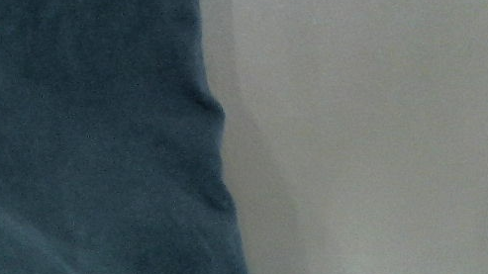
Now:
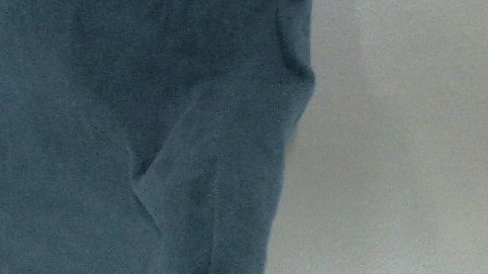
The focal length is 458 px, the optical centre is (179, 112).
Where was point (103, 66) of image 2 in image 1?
out of view
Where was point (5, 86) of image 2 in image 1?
out of view
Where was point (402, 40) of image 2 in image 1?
[301, 57]
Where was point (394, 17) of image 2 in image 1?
[291, 31]
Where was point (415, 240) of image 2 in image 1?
out of view
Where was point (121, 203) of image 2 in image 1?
[0, 253]
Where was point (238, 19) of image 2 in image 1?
[116, 38]
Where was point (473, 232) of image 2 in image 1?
[388, 265]
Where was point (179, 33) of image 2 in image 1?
[51, 56]
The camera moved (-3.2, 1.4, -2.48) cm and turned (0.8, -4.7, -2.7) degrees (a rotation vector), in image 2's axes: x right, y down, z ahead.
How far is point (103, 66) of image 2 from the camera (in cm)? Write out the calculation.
Match in image 1: out of view, so can't triangulate
Depth ≈ 20.4 cm
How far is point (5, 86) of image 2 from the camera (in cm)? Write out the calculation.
Match in image 1: out of view, so can't triangulate
Depth ≈ 21.7 cm
